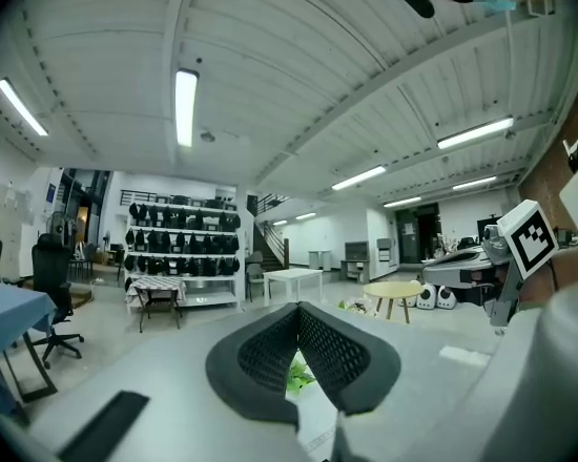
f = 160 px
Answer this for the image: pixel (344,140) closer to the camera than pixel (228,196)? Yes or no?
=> Yes
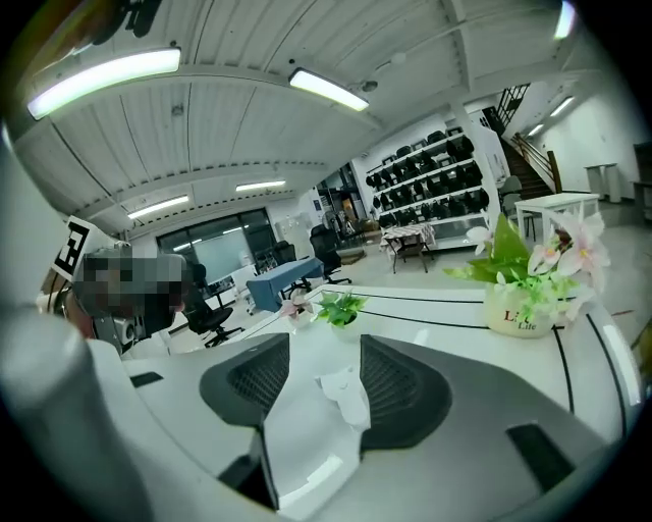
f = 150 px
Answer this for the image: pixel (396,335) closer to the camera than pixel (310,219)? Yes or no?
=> Yes
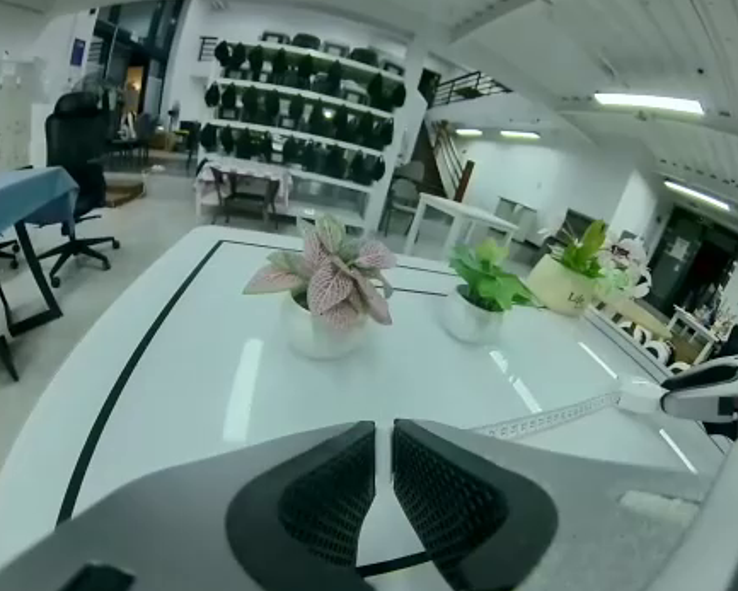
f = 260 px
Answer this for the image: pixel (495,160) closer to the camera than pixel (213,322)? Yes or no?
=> No
